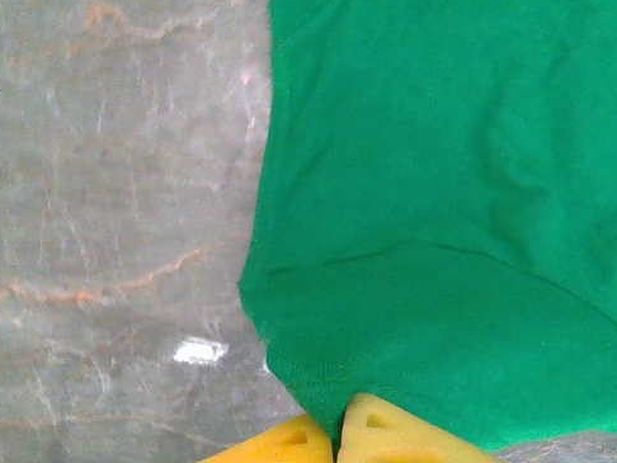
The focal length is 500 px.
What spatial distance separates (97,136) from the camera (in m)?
0.267

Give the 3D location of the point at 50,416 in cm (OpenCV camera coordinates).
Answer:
(-14.7, 10.6, 28.8)

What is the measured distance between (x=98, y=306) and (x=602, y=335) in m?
0.266

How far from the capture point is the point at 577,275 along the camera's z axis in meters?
0.254

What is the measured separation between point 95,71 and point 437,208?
0.191 meters

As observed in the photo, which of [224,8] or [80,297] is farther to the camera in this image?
[80,297]

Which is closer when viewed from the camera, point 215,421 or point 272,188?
point 272,188

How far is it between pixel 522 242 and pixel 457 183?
0.046 m

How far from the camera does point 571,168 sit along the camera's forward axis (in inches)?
10.10

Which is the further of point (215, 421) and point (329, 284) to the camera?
point (215, 421)

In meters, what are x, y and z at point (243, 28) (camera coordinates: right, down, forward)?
(-0.033, -0.104, 0.259)

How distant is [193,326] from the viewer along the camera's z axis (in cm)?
27.9

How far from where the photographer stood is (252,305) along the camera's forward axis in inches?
10.64

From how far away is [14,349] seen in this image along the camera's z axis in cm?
28.3

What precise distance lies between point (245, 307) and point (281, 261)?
0.111 ft

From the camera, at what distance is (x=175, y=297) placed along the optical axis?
0.278 meters

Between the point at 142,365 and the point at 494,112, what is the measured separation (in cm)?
23.6

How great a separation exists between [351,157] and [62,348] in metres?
0.191

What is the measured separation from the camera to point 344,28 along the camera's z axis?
0.833 feet

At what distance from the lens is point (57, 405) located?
28.7cm

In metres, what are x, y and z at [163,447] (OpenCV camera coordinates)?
(-0.084, 0.125, 0.289)
